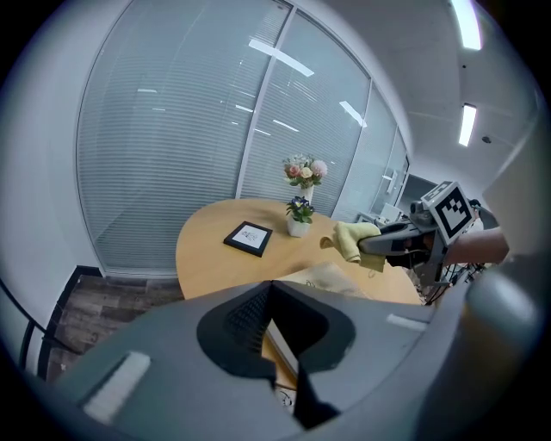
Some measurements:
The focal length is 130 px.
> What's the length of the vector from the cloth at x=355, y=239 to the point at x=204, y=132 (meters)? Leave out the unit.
0.81
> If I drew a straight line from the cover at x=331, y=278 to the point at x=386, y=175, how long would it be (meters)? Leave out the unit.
2.61
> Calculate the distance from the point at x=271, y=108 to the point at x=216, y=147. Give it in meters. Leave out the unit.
0.43
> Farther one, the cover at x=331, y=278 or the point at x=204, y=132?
point at x=204, y=132
